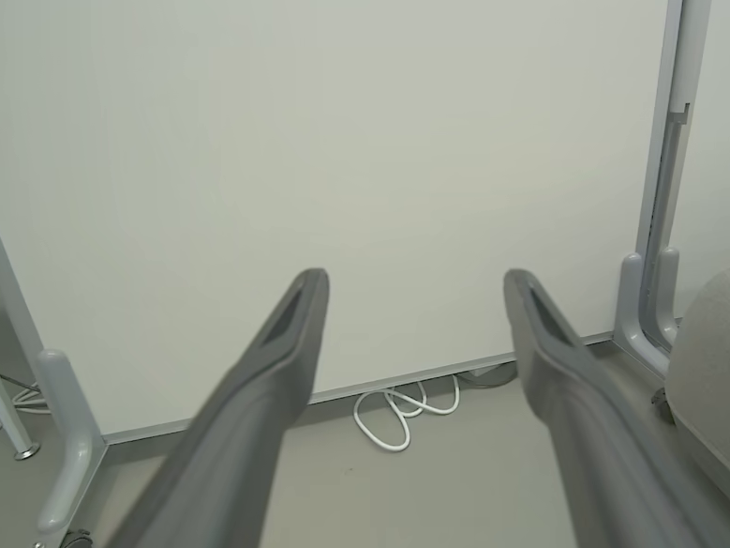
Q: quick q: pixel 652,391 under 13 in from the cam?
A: No.
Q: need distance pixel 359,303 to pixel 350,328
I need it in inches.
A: About 2 in.
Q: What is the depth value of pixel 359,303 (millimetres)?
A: About 745 mm.
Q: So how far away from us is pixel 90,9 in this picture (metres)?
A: About 0.54 m.
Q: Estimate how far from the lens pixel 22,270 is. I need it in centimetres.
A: About 66 cm.
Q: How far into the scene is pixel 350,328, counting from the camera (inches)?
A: About 30 in.
